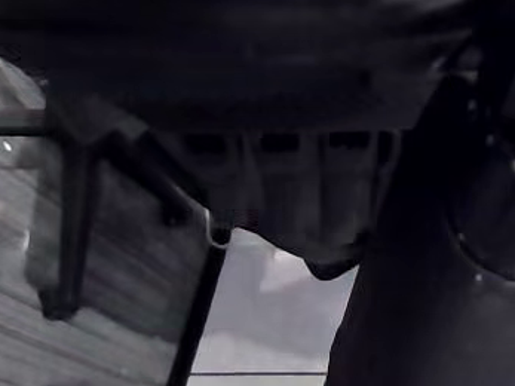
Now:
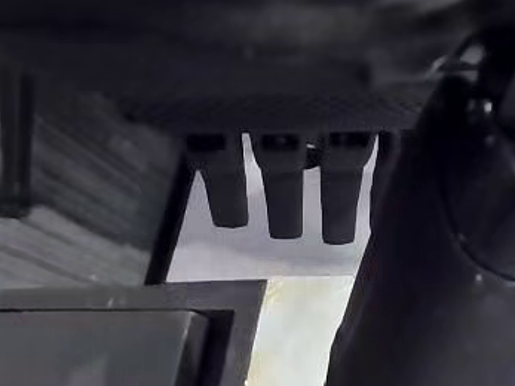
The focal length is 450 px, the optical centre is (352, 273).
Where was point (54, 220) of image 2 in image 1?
[94, 319]
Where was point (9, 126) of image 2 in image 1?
[67, 242]
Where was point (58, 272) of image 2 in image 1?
[95, 368]
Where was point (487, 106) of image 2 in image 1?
on the gripper
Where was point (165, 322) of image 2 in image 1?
out of view
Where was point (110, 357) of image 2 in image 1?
out of view
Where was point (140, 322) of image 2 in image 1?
out of view
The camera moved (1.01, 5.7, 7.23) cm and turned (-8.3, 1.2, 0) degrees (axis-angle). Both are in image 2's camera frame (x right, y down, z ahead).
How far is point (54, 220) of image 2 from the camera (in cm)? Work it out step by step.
In image 1: (94, 319)
Lens distortion: small
Corrected for the turn = (94, 319) rotated by (8.3, -1.2, 0) degrees = (82, 254)
Disparity in y = 254 - 220 = 34 px
Pixels from centre = 254 - 273 = -19 px
Depth = (focal length * move down - pixels from centre * move ahead) / disparity = (450 * 5.7 - (-19) * 7.23) / 34 = (2565 - (-137.37)) / 34 = 2702.37 / 34 = 79.5 cm
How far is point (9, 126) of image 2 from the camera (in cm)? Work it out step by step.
In image 1: (67, 242)
Lens distortion: small
Corrected for the turn = (67, 242) rotated by (8.3, -1.2, 0) degrees = (47, 174)
Disparity in y = 174 - 126 = 48 px
Pixels from centre = 174 - 273 = -99 px
Depth = (focal length * move down - pixels from centre * move ahead) / disparity = (450 * 5.7 - (-99) * 7.23) / 48 = (2565 - (-715.77)) / 48 = 3280.77 / 48 = 68.3 cm
